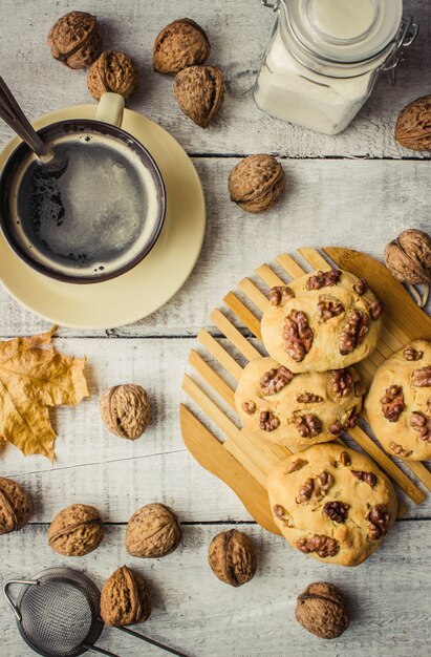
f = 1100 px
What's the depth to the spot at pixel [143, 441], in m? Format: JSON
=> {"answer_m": 0.776}
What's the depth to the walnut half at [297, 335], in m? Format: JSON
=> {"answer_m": 0.714}
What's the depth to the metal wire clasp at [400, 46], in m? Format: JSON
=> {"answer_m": 0.715}
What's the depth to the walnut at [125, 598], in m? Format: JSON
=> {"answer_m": 0.749}
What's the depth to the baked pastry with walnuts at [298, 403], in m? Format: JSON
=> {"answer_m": 0.729}
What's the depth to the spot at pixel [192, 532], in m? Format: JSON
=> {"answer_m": 0.776}
